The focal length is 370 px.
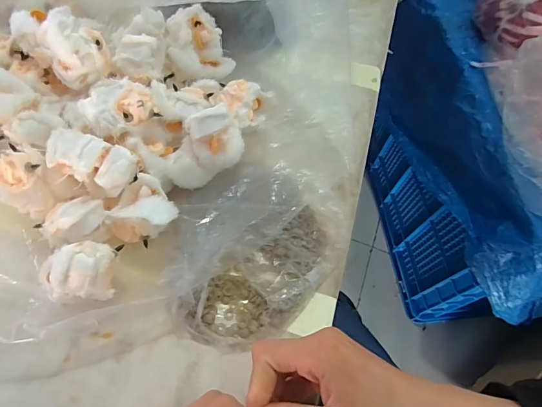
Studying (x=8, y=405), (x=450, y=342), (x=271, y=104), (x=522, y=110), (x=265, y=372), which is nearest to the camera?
(x=265, y=372)

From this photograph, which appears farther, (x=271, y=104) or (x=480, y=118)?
(x=480, y=118)

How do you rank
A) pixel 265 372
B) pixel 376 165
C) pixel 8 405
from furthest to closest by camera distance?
pixel 376 165
pixel 8 405
pixel 265 372

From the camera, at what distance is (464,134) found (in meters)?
0.762

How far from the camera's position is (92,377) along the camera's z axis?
0.983 feet

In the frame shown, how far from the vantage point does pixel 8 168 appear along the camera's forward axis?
296 mm

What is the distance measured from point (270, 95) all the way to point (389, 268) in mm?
868

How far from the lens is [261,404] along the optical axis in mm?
251

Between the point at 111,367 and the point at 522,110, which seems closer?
the point at 111,367

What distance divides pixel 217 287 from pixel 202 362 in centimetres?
6.4

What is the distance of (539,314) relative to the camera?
82.9 centimetres

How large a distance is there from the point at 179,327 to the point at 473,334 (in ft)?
2.974

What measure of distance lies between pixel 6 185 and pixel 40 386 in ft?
0.531

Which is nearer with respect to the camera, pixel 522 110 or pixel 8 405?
pixel 8 405

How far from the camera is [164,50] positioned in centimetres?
38.6

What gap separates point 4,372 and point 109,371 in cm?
8.1

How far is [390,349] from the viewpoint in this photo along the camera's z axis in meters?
1.031

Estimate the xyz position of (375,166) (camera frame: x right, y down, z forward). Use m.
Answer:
(0.349, -0.121, 1.237)

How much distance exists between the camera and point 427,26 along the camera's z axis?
87.6cm

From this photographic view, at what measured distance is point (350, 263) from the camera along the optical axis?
1.141 metres

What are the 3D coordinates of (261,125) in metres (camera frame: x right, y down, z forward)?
(-0.010, -0.079, 0.377)

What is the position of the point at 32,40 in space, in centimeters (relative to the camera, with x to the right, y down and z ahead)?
(-22.9, -15.6, 35.6)

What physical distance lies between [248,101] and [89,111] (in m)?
0.146
